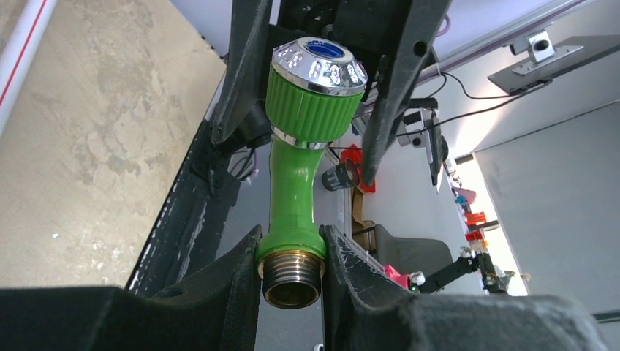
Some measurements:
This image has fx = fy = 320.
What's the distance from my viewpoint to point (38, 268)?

32.6 cm

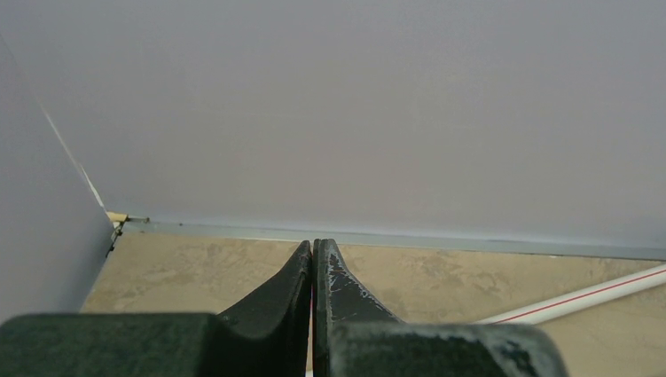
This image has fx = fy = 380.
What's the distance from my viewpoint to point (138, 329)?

3.2 cm

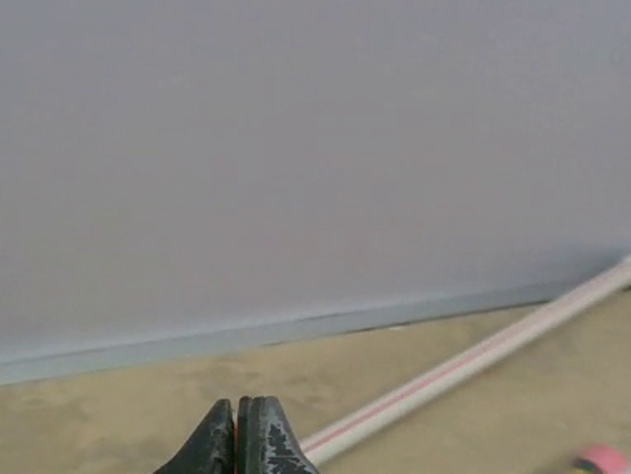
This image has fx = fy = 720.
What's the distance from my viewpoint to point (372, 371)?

69.2 cm

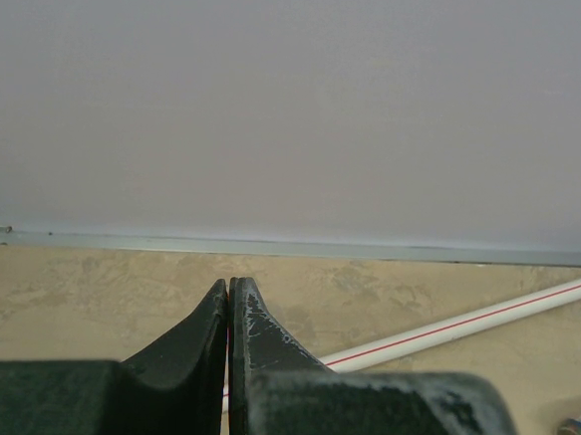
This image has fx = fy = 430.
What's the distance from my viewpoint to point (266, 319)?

10.4 cm

